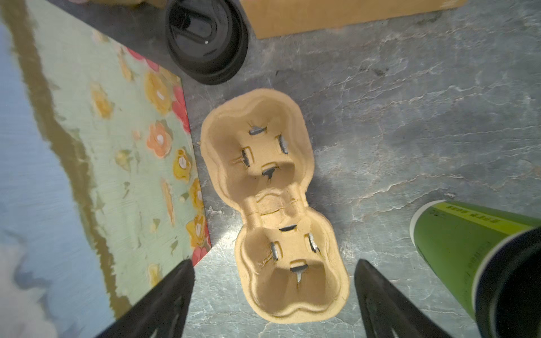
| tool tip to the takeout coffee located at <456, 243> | 14 centimetres. |
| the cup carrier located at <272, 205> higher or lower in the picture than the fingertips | Higher. |
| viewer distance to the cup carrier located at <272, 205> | 18 centimetres. |
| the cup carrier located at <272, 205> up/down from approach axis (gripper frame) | 3 centimetres down. |
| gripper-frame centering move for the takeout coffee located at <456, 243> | 13 centimetres right and 2 centimetres down. |
